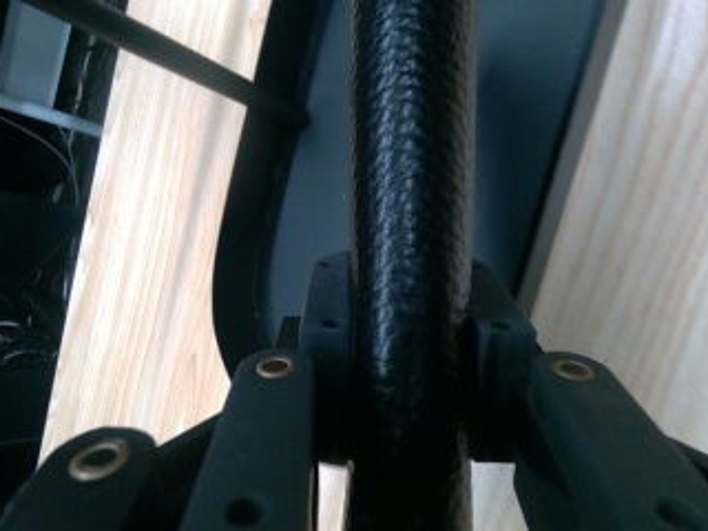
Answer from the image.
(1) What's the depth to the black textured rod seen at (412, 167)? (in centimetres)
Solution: approx. 8.1 cm
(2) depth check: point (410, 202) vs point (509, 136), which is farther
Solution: point (509, 136)
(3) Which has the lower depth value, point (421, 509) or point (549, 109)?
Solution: point (421, 509)
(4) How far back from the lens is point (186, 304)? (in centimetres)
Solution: approx. 30.9 cm
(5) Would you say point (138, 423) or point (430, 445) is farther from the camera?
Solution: point (138, 423)
